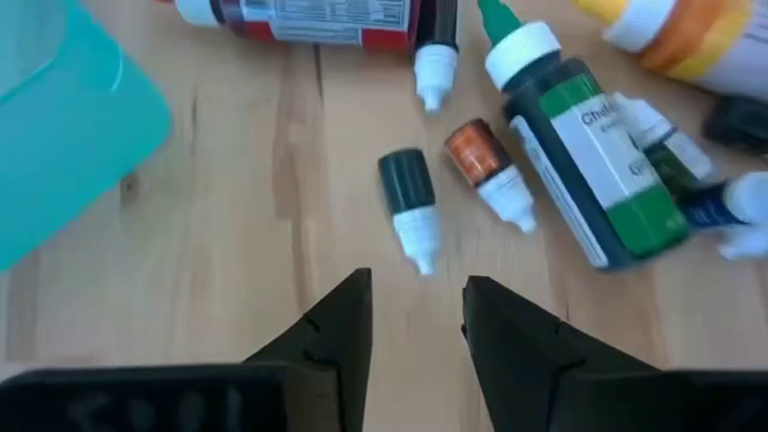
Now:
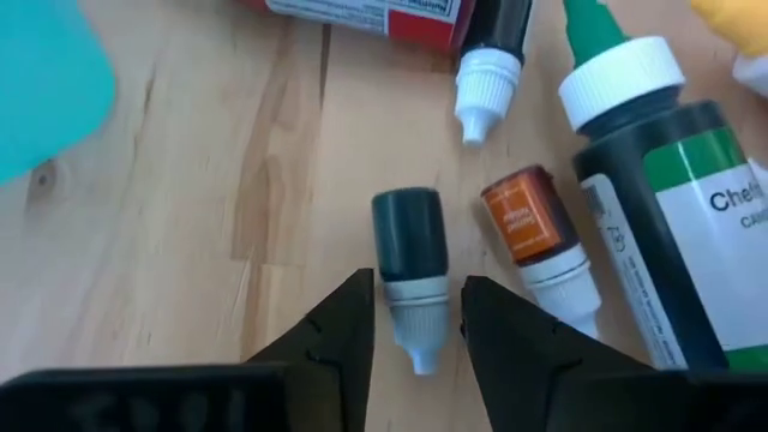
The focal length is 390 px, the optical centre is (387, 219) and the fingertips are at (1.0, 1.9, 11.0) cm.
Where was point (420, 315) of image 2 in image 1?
[421, 231]
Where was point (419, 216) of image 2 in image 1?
[411, 167]
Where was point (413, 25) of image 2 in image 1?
[378, 37]
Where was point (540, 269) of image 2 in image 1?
[490, 184]
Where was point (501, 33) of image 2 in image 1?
[439, 33]
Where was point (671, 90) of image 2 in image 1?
[553, 54]
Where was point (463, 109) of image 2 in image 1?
[422, 89]
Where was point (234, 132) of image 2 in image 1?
[262, 130]
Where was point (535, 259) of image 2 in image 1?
[486, 179]
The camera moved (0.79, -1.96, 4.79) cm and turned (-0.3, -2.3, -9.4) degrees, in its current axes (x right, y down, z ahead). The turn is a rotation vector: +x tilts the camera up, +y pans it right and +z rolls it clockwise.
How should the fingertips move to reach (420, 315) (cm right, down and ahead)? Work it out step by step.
Match in image 1: (421, 231)
Lens distortion: small
With the camera's turn undone = (421, 231) rotated by (0.3, 2.3, 9.4) degrees = (434, 236)
Shift in y = 236 - 315 = -79 px
Pixels from centre = 236 - 219 = 17 px
Depth = (focal length * move down - pixels from centre * move ahead) / shift = (390 * (-1.96) - 17 * 4.79) / (-79) = (-764.4 - 81.43) / (-79) = -845.83 / (-79) = 10.7 cm
Right of the camera = (x - centre x) * depth / focal length = (420 - 387) * 10.7 / 390 = 0.9 cm
Down from the camera = (y - centre y) * depth / focal length = (315 - 219) * 10.7 / 390 = 2.6 cm
Offset = (right, down, depth) - fingertips = (0.9, 2.6, 10.7) - (1.0, 1.9, 11.0) = (-0.1, 0.7, -0.3) cm
Between the fingers? yes
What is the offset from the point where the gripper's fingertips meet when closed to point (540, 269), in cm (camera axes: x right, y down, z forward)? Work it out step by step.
Match in image 1: (490, 184)
Lens distortion: small
With the camera's turn undone = (490, 184) rotated by (0.3, 2.3, 9.4) degrees = (511, 200)
Shift in y = 200 - 269 = -69 px
Pixels from centre = 200 - 219 = -19 px
Depth = (focal length * move down - pixels from centre * move ahead) / shift = (390 * (-1.96) - (-19) * 4.79) / (-69) = (-764.4 - (-91.01)) / (-69) = -673.39 / (-69) = 9.8 cm
Right of the camera = (x - centre x) * depth / focal length = (540 - 387) * 9.8 / 390 = 3.8 cm
Down from the camera = (y - centre y) * depth / focal length = (269 - 219) * 9.8 / 390 = 1.3 cm
Offset = (right, down, depth) - fingertips = (3.8, 1.3, 9.8) - (1.0, 1.9, 11.0) = (2.8, -0.6, -1.2) cm
Between the fingers? maybe
